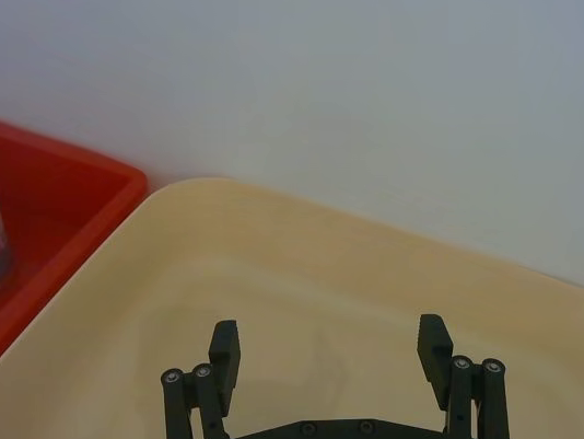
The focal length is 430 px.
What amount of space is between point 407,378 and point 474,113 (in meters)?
0.18

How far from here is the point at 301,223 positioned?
300mm

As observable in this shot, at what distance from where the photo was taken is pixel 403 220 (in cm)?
28.5

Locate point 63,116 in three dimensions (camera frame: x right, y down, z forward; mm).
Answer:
(-160, -72, 309)

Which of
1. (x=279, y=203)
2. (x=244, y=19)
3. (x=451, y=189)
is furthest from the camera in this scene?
(x=279, y=203)

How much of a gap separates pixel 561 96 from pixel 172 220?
24.1cm

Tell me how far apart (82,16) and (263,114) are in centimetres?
12.0

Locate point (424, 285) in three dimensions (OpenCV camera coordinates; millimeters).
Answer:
(96, 47, 305)

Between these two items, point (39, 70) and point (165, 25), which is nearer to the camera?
point (165, 25)

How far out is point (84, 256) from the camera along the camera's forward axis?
0.24 meters

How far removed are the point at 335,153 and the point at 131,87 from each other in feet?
0.45

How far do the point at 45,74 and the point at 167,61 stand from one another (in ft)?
0.31

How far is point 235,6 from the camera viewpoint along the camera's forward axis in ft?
0.77

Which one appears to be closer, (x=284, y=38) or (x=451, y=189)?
(x=284, y=38)

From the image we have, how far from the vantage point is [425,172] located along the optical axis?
0.26 m

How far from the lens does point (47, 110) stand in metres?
0.31

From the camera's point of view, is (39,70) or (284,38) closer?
(284,38)

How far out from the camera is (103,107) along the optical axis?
0.980 feet

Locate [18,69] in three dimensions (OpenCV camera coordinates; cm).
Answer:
(-18.3, -10.0, 29.8)

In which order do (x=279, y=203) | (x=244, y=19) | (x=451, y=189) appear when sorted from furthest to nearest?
(x=279, y=203) → (x=451, y=189) → (x=244, y=19)

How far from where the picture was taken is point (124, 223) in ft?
0.80

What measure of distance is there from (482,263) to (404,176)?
0.272ft

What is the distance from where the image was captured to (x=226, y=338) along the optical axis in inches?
6.24
